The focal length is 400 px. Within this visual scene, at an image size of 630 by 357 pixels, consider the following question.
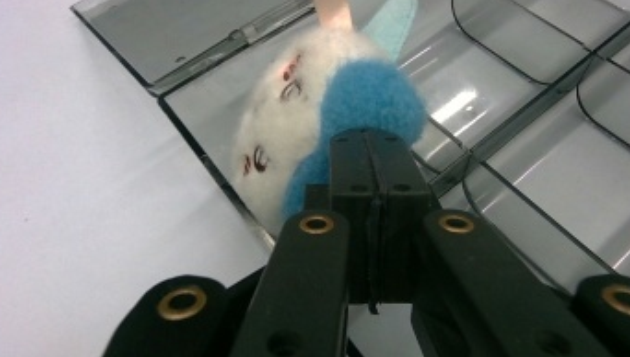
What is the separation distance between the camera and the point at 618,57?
15.2cm

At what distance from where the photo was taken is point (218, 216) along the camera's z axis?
14.2cm

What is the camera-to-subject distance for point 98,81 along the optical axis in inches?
7.17

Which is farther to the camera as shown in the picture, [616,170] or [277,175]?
[616,170]

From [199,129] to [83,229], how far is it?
0.054 metres

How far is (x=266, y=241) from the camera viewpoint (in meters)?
0.135

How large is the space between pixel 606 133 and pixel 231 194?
5.40 inches

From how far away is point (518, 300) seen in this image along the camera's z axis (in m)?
0.048

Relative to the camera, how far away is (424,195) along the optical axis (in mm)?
70

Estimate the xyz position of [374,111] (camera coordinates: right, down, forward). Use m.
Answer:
(0.014, -0.016, 0.094)

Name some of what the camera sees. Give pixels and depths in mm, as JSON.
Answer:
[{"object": "box", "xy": [588, 172], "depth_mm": 133}, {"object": "plush toy", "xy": [328, 126], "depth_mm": 95}]

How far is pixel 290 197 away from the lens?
9.7cm

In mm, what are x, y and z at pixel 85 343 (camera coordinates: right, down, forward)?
(-70, 51, 125)

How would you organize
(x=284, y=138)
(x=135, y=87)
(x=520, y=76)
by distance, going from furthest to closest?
(x=135, y=87)
(x=520, y=76)
(x=284, y=138)

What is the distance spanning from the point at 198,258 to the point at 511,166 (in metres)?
0.112

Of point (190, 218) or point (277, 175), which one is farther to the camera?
point (190, 218)

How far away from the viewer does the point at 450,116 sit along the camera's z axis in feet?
0.491

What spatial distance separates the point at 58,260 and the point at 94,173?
3.4cm
